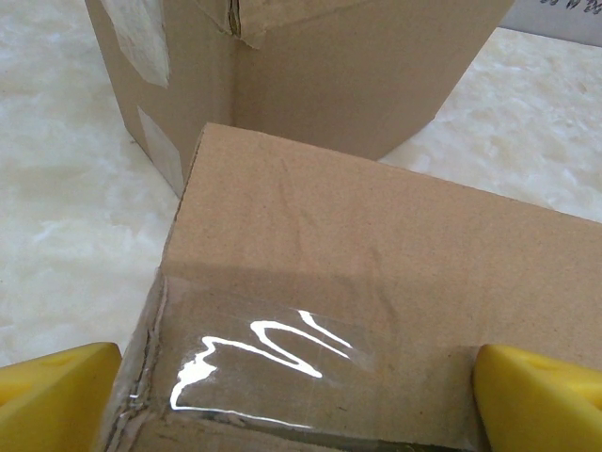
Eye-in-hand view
Pushing the tape at (136, 19) from its left side in the image, would it travel toward the edge or the middle of the photo?
Answer: the middle
If the tape at (136, 19) slid sideways at a constant speed, which way, right or left, would get it out of the photo sooner?
Answer: left
